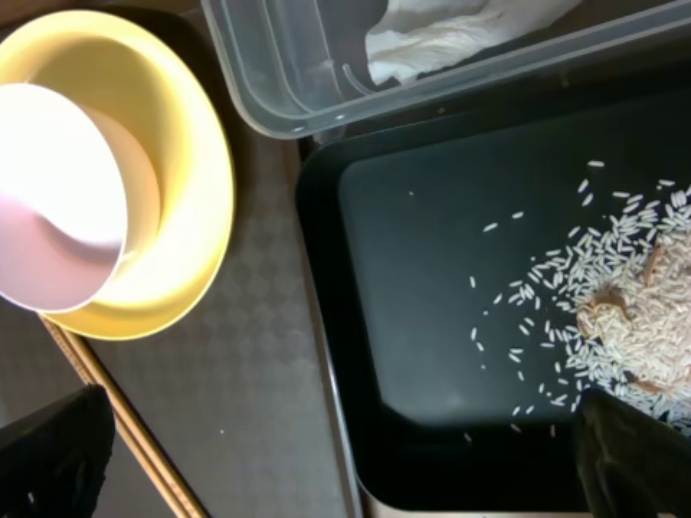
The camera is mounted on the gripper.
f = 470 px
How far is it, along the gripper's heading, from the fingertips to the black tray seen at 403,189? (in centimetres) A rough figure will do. 16 cm from the fingertips.
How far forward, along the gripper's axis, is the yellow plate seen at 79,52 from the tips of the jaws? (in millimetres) About 217 mm, forward only.
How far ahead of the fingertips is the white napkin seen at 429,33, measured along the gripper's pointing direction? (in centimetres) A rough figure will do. Estimated 15 cm.
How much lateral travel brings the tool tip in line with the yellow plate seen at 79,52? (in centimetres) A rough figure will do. I'd say 15 cm left.
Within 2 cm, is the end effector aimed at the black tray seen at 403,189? no
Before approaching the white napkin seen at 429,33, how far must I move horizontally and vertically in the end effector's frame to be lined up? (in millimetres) It's 39 mm right and 76 mm up in the gripper's frame.
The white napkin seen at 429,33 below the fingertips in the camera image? No.
